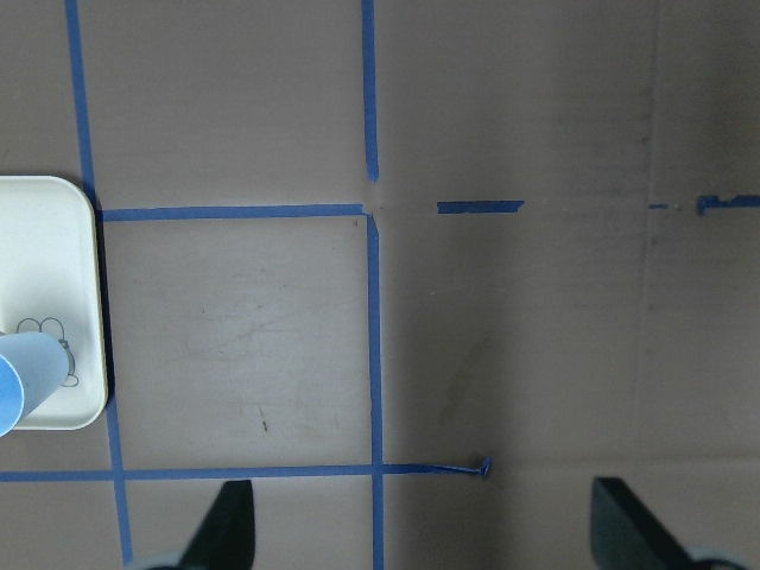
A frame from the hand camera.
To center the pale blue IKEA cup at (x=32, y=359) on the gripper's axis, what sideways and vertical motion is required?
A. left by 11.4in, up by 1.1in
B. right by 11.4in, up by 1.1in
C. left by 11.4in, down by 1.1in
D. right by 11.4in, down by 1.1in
C
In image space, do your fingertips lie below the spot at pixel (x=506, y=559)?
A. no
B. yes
A
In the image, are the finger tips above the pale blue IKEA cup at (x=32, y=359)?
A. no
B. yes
A
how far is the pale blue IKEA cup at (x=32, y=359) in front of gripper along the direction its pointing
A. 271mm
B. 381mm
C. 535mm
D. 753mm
A
